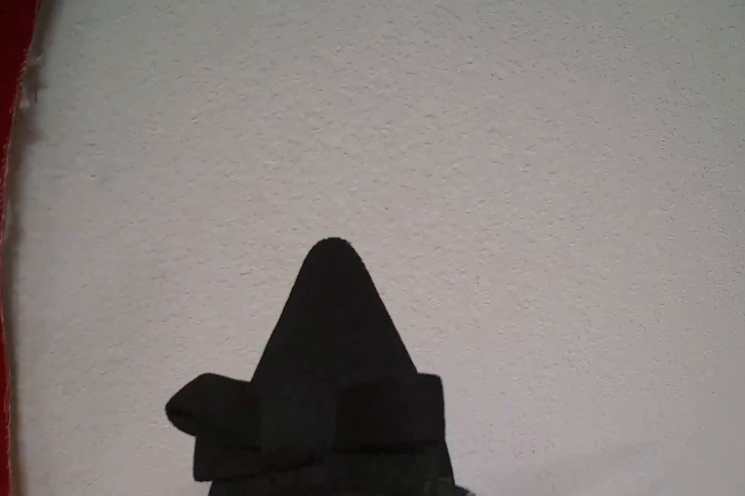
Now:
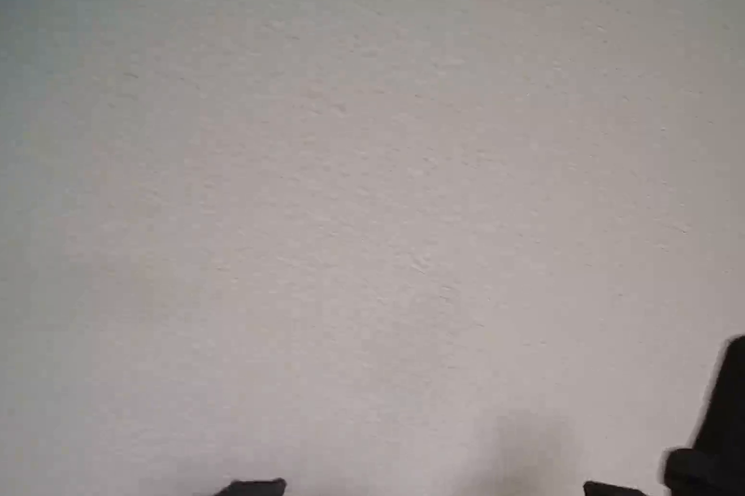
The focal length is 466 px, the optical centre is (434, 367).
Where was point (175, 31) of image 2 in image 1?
[333, 106]
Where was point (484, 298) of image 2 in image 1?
[575, 335]
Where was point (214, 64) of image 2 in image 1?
[365, 137]
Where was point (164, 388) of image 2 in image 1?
hidden
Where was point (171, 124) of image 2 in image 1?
[326, 187]
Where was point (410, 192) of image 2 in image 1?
[518, 244]
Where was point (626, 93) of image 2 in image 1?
[691, 157]
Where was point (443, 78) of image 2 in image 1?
[548, 150]
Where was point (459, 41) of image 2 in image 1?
[562, 119]
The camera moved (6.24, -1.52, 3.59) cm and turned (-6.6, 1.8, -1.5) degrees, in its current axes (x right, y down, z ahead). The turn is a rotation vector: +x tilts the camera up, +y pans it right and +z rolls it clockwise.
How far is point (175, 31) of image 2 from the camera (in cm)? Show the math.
In image 1: (333, 106)
Lens distortion: too large to triangulate
Estimated depth ≈ 19.0 cm
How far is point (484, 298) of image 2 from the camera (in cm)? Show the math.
In image 1: (575, 335)
Lens distortion: small
Without the rotation = (575, 335) rotated by (6.6, -1.8, 1.5) degrees = (563, 284)
Disparity in x = 563 - 484 = 79 px
Pixels from centre = 563 - 434 = 129 px
Depth = (focal length · move right - pixels from centre · move ahead) / disparity = (466 · 6.24 - 129 · 3.59) / 79 = (2907.84 - 463.11) / 79 = 2444.73 / 79 = 30.9 cm
